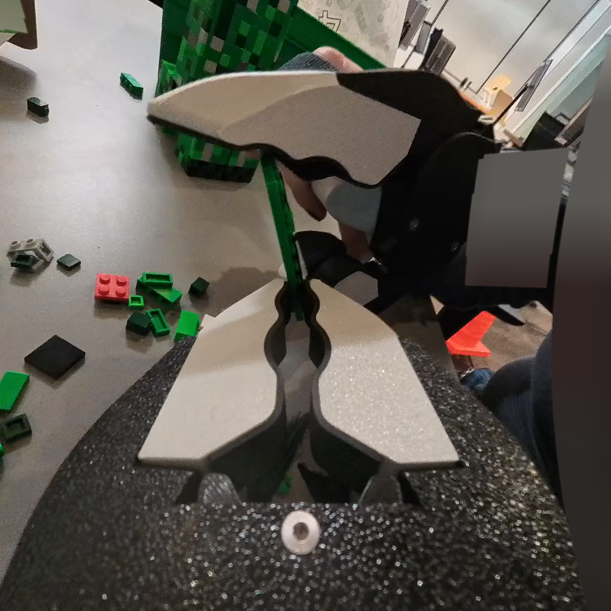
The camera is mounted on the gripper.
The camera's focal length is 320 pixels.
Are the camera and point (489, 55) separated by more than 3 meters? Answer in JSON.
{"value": true}
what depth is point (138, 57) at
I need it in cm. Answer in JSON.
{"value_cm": 38.3}
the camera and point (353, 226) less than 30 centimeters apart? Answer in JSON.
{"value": true}
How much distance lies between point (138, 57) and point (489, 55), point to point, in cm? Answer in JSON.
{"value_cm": 623.6}
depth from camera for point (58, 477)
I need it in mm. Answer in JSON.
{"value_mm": 59}
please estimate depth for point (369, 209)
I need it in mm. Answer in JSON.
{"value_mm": 155}
